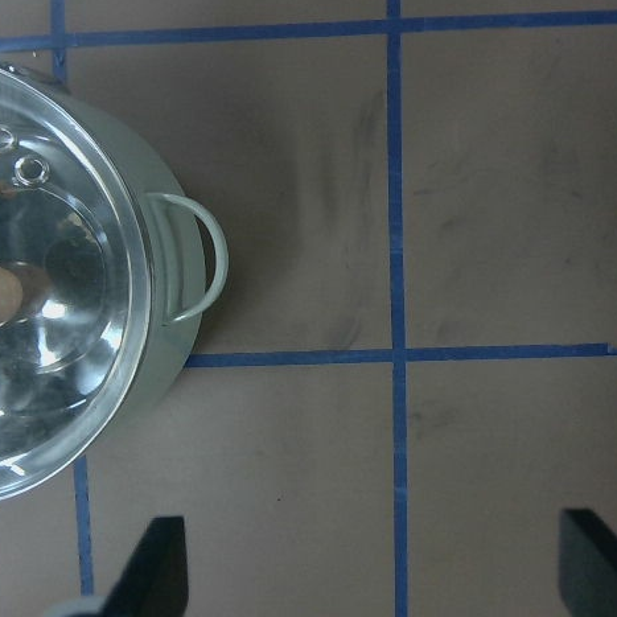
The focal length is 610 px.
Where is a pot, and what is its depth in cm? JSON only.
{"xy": [52, 299], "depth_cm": 40.5}
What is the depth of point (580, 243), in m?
0.438
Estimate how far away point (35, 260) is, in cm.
40.7
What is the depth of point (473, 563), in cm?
46.1
